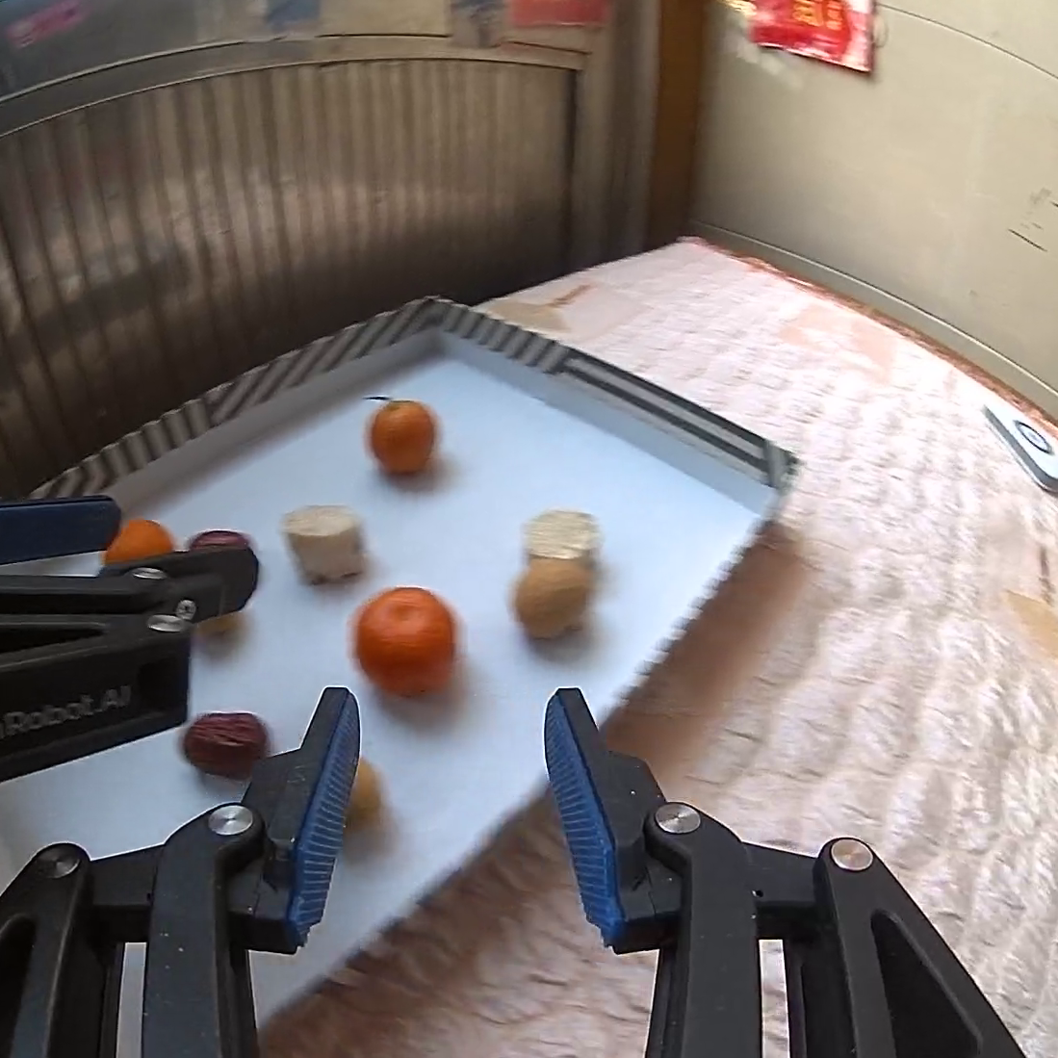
Which side should I shove the brown fruit near <225, 744> from, right or left, so it slides out of the frame across the more distant side edge? -> Left.
Relative to the brown fruit near <225, 744>, is the camera's pointing error a leftward one? -> No.
